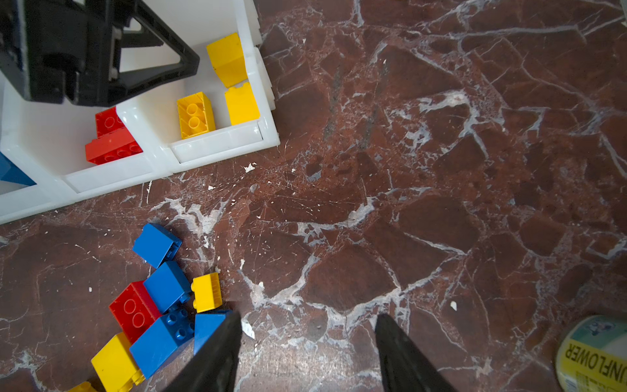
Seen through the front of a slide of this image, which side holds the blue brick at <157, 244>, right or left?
left

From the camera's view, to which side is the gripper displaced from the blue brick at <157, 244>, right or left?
right

